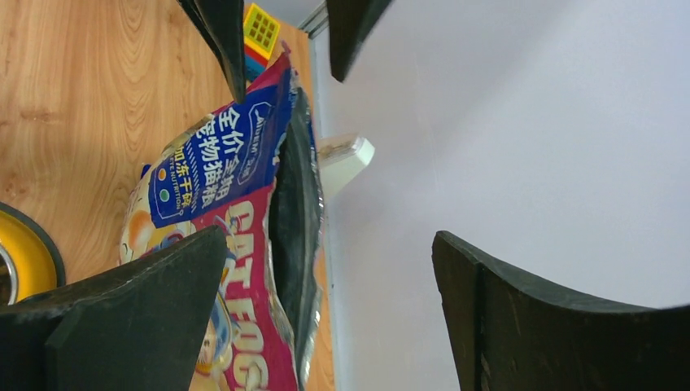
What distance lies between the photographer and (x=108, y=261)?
1.357ft

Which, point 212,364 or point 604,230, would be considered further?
point 604,230

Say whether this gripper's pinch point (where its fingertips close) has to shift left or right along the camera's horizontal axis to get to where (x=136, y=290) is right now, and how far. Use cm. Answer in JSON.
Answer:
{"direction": "left", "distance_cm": 4.5}

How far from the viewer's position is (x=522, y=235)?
424mm

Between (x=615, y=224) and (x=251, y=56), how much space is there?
573 millimetres

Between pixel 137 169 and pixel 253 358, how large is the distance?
0.347 metres

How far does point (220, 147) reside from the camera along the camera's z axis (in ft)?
0.973

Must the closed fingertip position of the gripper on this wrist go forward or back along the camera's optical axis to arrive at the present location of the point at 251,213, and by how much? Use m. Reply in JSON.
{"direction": "forward", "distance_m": 0.091}

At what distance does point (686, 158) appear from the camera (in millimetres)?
329

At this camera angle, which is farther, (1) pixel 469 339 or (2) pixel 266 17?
(2) pixel 266 17

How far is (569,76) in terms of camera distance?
411mm

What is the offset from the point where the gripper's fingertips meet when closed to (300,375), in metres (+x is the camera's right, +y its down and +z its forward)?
(-0.019, 0.091, 0.058)

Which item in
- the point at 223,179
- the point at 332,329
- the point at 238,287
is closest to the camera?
the point at 238,287

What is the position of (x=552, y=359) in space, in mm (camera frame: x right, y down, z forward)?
(39, 30, 63)

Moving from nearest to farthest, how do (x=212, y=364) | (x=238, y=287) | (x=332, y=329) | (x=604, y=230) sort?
(x=238, y=287), (x=212, y=364), (x=604, y=230), (x=332, y=329)

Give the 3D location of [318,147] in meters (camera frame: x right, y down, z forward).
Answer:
(-0.035, -0.069, 0.531)

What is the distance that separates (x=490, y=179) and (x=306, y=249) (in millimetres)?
319

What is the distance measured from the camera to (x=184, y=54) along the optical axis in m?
0.553

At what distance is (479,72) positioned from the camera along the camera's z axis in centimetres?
49.4

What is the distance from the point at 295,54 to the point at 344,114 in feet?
0.574

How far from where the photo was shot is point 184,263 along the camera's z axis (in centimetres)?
11.2

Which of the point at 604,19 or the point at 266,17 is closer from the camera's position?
the point at 604,19

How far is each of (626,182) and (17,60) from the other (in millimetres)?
691

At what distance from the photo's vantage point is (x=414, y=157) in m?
0.553

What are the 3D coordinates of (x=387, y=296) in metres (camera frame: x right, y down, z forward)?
(0.074, 0.165, 0.558)

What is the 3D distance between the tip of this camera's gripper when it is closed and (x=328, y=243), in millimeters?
521

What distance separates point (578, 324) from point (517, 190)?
42.3 cm
